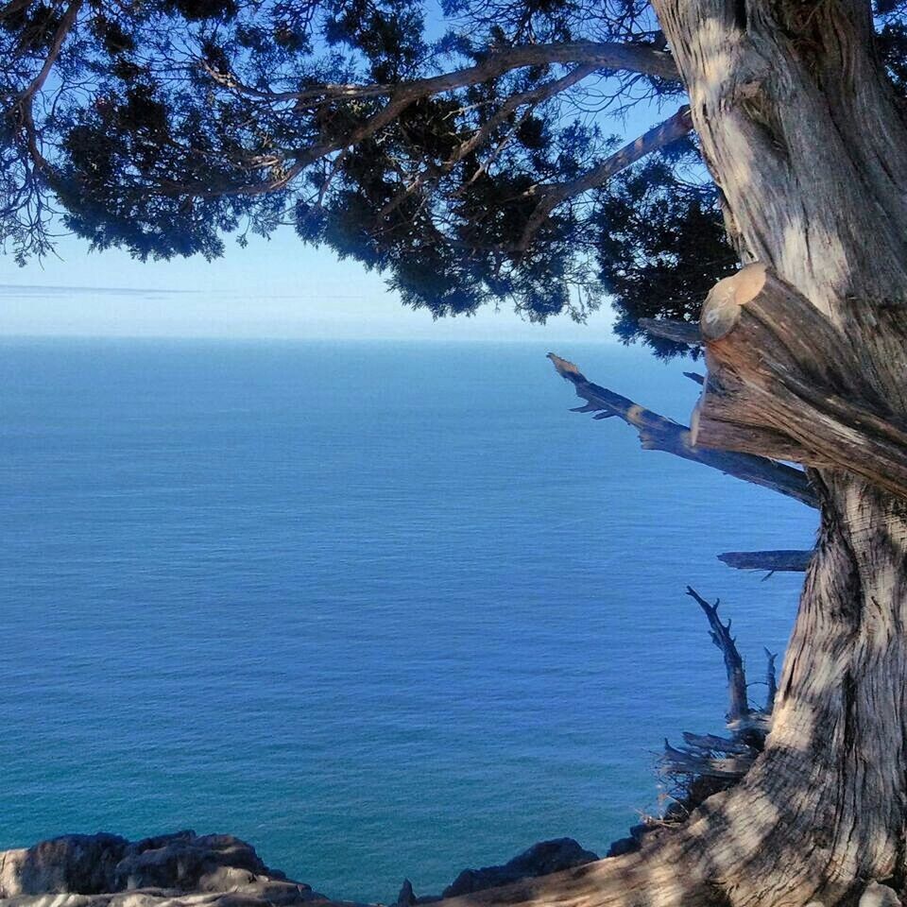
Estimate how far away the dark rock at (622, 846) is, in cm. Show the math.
Opposite edges: (606, 852), (639, 843)
Real size ~ 10.8 cm
Size in the image = sqrt((639 - 606)**2 + (852 - 843)**2) = 34 px
Focal length ~ 1040 px
Depth = focal length * real size / size in the image = 1040 * 10.8 / 34 = 330.4 cm
